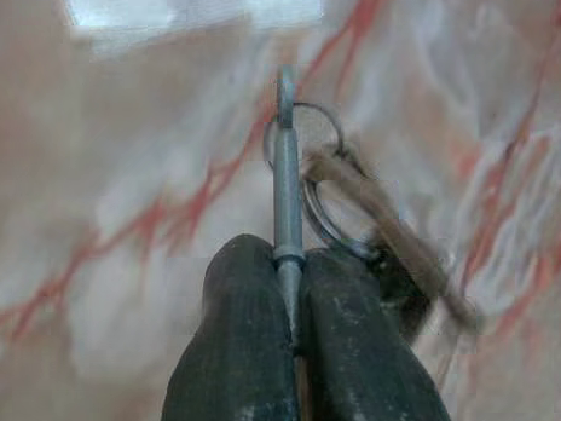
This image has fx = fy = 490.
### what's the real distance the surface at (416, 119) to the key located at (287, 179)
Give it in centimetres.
The distance is about 16.4 centimetres.

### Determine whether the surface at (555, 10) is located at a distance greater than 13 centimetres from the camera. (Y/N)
Y.

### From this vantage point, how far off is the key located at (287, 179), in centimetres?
Looks like 11.8 centimetres.

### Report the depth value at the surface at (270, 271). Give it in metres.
Roughly 0.086 metres.

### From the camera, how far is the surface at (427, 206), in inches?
Depth: 11.3 inches.

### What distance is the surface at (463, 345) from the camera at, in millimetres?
It's roughly 359 millimetres from the lens.

